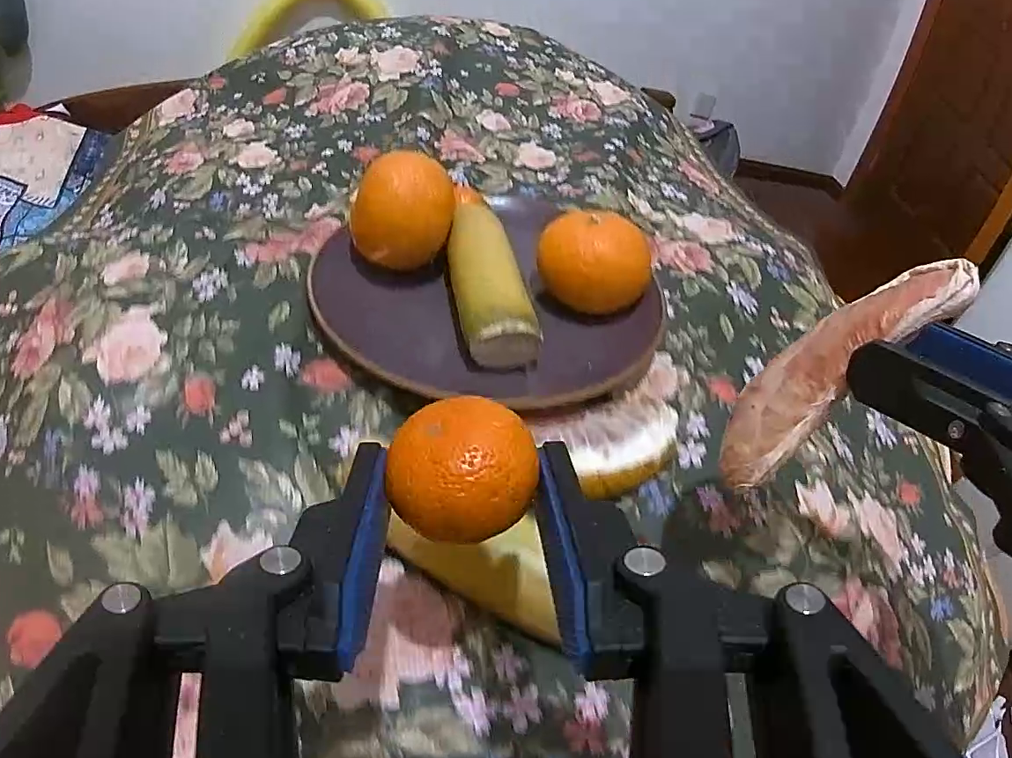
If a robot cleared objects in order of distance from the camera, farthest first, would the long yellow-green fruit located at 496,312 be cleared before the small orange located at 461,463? yes
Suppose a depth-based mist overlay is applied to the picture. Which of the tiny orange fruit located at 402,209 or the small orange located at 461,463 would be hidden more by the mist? the tiny orange fruit
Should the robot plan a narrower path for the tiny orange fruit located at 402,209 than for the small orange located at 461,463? no
